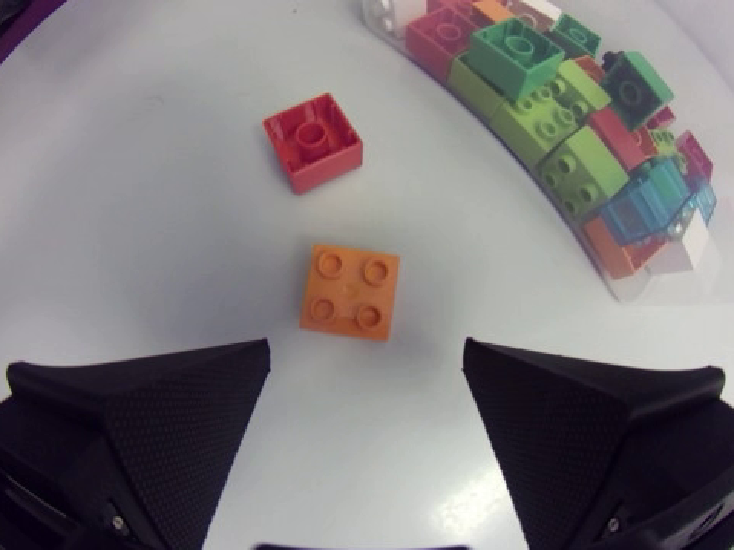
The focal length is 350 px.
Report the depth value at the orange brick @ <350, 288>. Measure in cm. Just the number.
12.1
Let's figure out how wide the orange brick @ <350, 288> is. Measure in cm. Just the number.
3.1
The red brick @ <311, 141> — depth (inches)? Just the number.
5.7
